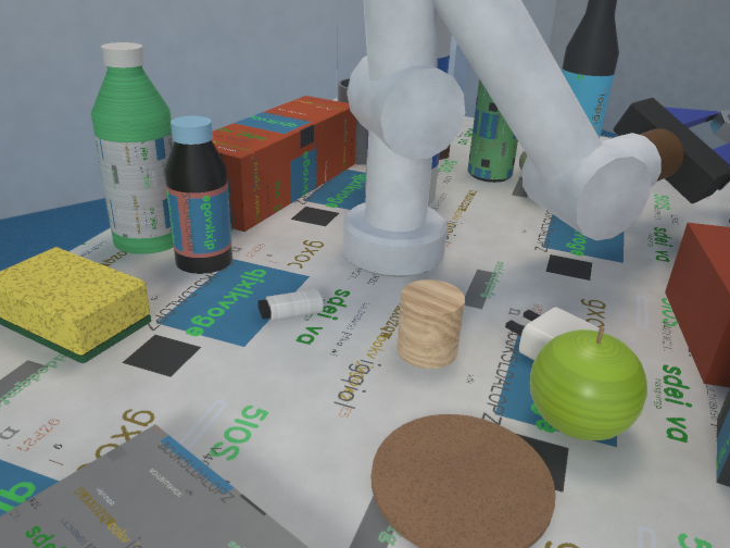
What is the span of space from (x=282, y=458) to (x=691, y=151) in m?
0.445

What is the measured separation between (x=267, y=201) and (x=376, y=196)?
140 mm

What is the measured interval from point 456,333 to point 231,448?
161mm

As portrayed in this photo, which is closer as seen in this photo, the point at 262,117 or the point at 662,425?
the point at 662,425

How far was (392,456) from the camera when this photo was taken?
0.353 meters

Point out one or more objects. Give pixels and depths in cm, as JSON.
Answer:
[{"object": "box", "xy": [284, 156], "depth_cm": 62.1}, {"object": "cylinder", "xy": [429, 323], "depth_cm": 41.0}, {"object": "coaster", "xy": [462, 484], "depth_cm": 33.7}]

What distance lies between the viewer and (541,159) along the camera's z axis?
488mm

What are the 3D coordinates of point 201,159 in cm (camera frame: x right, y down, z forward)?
(-12.4, -8.7, 48.6)

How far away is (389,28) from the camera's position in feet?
1.477

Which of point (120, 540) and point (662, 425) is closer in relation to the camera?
point (120, 540)

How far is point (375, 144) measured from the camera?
19.88 inches

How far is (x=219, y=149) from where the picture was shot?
576 mm

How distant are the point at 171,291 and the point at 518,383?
272 millimetres

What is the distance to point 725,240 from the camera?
0.472 meters

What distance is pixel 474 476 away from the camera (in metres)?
0.342

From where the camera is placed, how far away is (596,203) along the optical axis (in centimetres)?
48.0

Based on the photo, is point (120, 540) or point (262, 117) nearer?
point (120, 540)

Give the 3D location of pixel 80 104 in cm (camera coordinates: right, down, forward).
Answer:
(-113.7, -67.7, 257.3)
